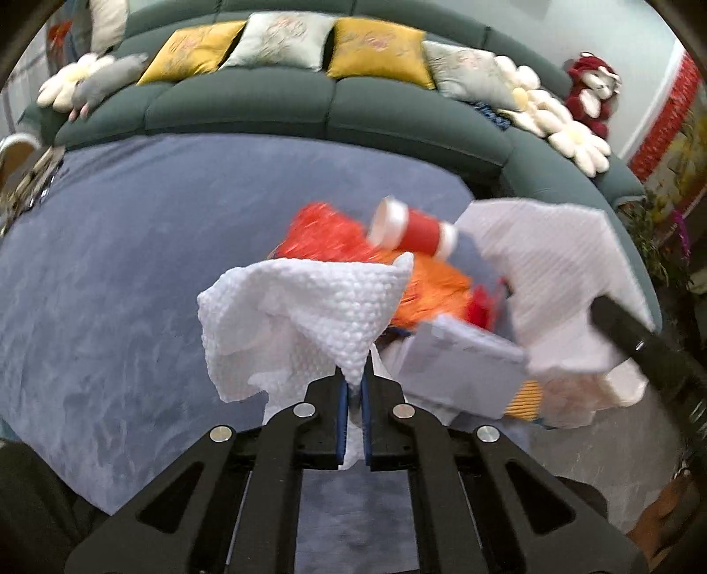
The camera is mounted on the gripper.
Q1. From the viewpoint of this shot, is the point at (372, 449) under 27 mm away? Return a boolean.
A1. false

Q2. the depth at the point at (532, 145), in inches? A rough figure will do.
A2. 34 in

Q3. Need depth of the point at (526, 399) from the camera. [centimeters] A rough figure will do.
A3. 23 cm

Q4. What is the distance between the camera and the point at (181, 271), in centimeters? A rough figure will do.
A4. 26 cm

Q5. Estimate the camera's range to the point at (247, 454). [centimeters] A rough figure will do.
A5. 6 cm

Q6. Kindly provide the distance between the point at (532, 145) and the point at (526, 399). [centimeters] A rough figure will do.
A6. 114 cm

